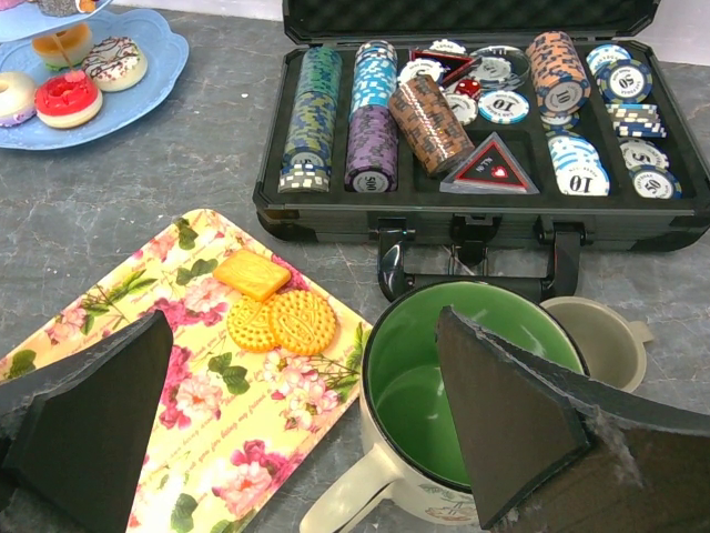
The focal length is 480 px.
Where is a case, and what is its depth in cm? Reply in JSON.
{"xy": [549, 221], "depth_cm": 33.4}
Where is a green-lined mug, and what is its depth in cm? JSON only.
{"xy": [408, 471], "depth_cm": 20.3}
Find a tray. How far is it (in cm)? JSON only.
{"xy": [245, 428], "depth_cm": 31.7}
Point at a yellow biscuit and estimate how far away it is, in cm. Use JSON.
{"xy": [255, 277], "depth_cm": 36.2}
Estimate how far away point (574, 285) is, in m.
0.329
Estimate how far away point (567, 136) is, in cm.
38.7
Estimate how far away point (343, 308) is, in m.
0.348
